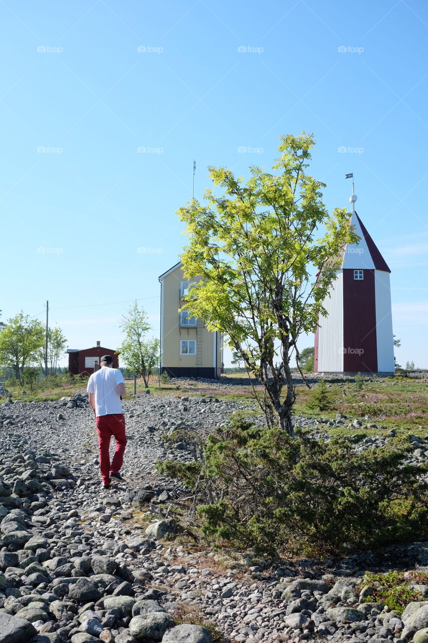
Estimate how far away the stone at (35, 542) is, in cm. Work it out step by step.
Opposite edges: (25, 543), (47, 543)
Physical size ≈ 24.7 cm
Apparent size = 47 - 25 = 22 px
Focal length ≈ 510 px
Depth = focal length · physical size / apparent size = 510 · 24.7 / 22 = 572.6 cm
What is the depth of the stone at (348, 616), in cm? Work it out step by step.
Opposite edges: (326, 615), (364, 615)
Physical size ≈ 30.9 cm
Apparent size = 364 - 326 = 38 px
Depth = focal length · physical size / apparent size = 510 · 30.9 / 38 = 414.7 cm
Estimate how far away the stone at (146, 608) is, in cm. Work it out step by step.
Opposite edges: (131, 614), (164, 609)
Physical size ≈ 27.1 cm
Apparent size = √((164 - 131)² + (614 - 609)²) = 33 px
Depth = focal length · physical size / apparent size = 510 · 27.1 / 33 = 418.8 cm
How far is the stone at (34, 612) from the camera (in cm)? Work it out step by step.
Opposite edges: (15, 616), (48, 616)
Physical size ≈ 26.5 cm
Apparent size = 48 - 15 = 33 px
Depth = focal length · physical size / apparent size = 510 · 26.5 / 33 = 409.5 cm
